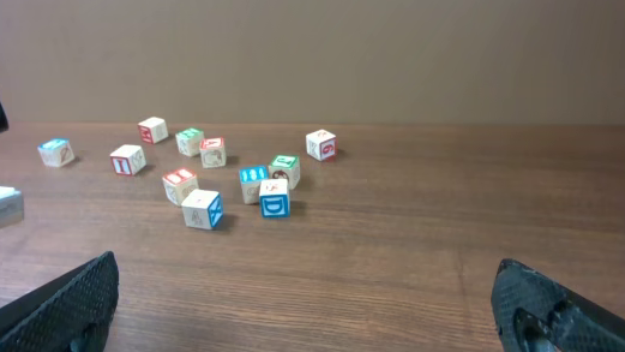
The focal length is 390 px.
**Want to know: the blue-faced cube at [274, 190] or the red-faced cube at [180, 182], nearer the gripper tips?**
The blue-faced cube.

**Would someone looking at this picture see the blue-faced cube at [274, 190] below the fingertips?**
No.

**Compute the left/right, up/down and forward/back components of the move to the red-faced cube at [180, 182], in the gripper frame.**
0.143 m to the left, then 0.159 m down, then 0.303 m forward.

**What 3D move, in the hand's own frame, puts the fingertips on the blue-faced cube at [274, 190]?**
0.035 m to the left, then 0.152 m down, then 0.276 m forward.

